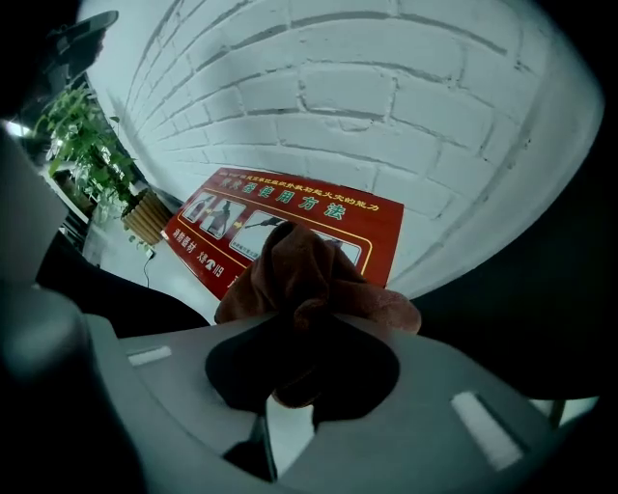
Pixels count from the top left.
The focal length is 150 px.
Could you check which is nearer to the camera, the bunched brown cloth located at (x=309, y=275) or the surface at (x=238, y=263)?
the bunched brown cloth located at (x=309, y=275)
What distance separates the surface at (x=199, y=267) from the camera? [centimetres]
15.2 centimetres
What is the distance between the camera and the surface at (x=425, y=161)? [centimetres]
14.6 centimetres
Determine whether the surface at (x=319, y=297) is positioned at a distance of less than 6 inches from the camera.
yes
